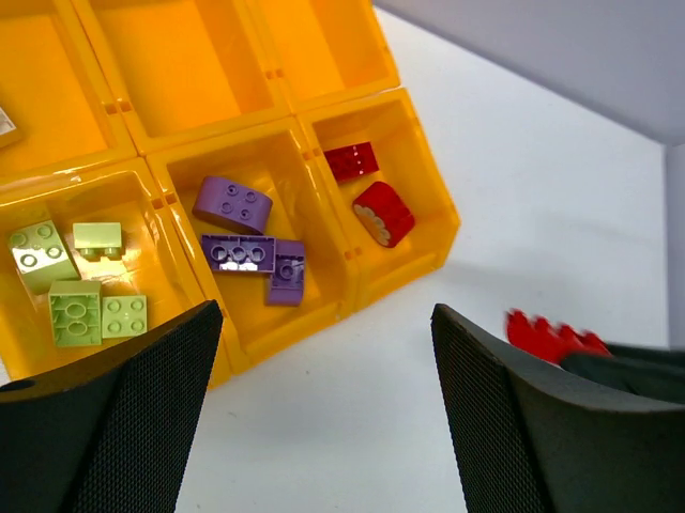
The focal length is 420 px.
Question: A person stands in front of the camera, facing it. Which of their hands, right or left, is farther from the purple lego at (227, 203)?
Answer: left

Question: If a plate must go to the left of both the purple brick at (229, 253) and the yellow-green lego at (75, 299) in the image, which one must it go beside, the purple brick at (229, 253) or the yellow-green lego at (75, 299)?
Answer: the yellow-green lego

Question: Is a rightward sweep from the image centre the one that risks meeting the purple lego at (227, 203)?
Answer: no

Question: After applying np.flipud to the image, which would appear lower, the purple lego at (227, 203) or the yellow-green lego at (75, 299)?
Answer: the purple lego

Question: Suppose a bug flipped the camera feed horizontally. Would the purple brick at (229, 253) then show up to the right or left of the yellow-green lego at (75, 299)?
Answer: left

